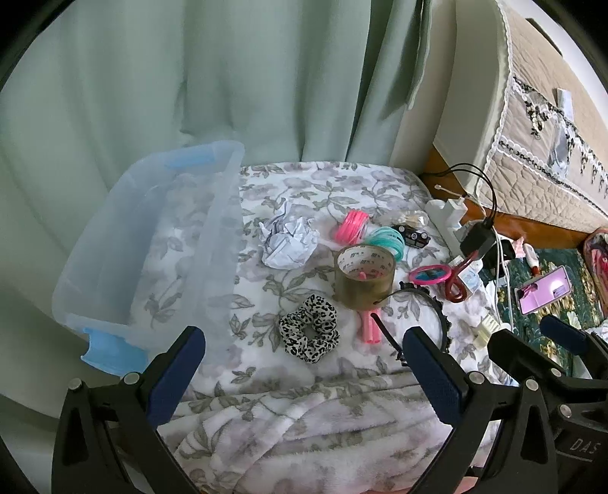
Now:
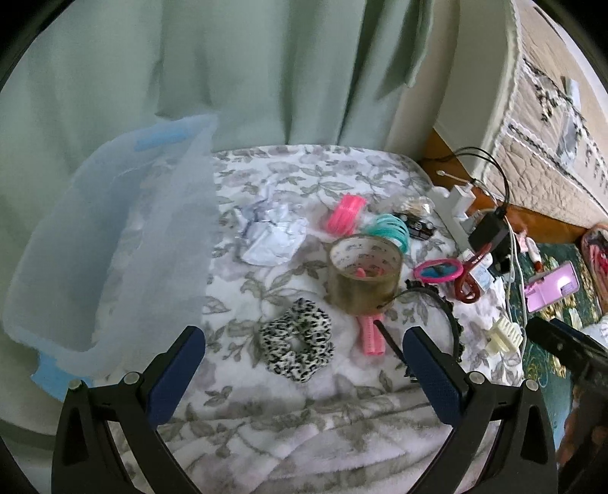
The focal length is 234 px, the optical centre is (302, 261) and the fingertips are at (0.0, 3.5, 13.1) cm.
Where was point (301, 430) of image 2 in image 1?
[312, 397]
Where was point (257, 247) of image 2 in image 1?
[277, 254]
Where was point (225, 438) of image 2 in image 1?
[249, 406]
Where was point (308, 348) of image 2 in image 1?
[318, 335]
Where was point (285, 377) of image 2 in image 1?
[299, 359]
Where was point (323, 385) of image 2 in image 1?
[330, 366]
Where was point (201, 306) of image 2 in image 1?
[229, 302]
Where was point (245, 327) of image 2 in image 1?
[267, 319]
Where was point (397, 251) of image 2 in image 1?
[391, 258]
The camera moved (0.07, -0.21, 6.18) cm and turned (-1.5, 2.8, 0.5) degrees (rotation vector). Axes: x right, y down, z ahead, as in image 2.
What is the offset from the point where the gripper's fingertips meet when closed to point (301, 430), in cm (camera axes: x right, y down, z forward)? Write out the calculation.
Same point in image 1: (312, 397)
Lens distortion: too large to triangulate
Estimated depth ~ 15.1 cm
Right of the camera ~ -0.1 cm
Down from the camera ~ 13.5 cm
From the fingertips = (right, down, depth) - fingertips = (-0.1, 13.5, 15.1) - (0.0, 3.5, 13.1) = (-0.1, 10.0, 2.0) cm
If I closed now, would that point be between the fingertips? no
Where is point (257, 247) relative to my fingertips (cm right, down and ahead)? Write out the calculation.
Same point in image 1: (277, 254)
Lens distortion: small
Without the rotation = (277, 254) rotated by (1.5, -2.8, -0.5) degrees = (265, 248)
Shift in x = 265 - 257 = 8 px, too small to triangulate
Estimated depth ~ 27.1 cm
Right of the camera = (x - centre x) * depth / focal length = (257 - 302) * 27.1 / 234 = -5.2 cm
Down from the camera = (y - centre y) * depth / focal length = (247 - 261) * 27.1 / 234 = -1.6 cm
From the fingertips = (right, down, depth) - fingertips = (-5.2, -1.6, 27.1) - (0.0, 3.5, 13.1) = (-5.2, -5.1, 14.0) cm
If I closed now, would that point be between the fingertips? no
